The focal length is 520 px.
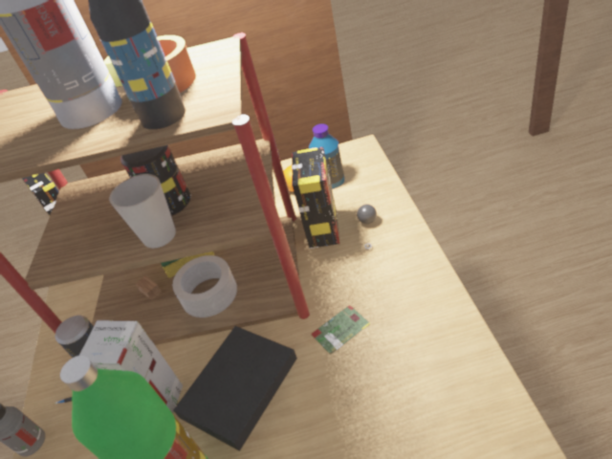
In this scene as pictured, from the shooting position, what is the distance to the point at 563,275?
1.904 meters

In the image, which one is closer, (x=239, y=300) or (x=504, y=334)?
(x=239, y=300)

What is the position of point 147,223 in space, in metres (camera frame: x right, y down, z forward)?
(-0.226, -0.009, 0.738)

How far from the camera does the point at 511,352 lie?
5.671 ft

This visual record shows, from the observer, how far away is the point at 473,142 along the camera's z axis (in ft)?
8.415

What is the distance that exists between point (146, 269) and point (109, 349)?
0.359m

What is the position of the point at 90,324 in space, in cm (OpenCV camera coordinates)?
(-33.4, 14.7, 79.9)

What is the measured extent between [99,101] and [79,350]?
37.7cm

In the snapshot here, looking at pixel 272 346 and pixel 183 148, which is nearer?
pixel 272 346

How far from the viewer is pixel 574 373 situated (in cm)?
163.6

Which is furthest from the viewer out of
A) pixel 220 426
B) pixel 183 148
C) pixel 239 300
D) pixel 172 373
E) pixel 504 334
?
pixel 504 334

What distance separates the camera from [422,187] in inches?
94.38

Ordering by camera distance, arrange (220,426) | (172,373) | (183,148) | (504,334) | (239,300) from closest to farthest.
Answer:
(220,426) → (172,373) → (239,300) → (183,148) → (504,334)

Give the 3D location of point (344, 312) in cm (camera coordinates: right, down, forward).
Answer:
(6.6, 14.0, 87.7)

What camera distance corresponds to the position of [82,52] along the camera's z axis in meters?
0.640

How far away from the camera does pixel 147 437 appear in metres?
0.556

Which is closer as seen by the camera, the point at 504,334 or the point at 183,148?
the point at 183,148

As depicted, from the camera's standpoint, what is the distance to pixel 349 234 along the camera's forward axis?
1008mm

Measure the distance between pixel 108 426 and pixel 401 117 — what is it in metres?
2.564

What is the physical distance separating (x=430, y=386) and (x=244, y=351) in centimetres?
29.2

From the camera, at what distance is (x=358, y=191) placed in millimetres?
1094

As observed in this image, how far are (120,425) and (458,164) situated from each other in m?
2.200

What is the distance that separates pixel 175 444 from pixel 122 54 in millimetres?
450
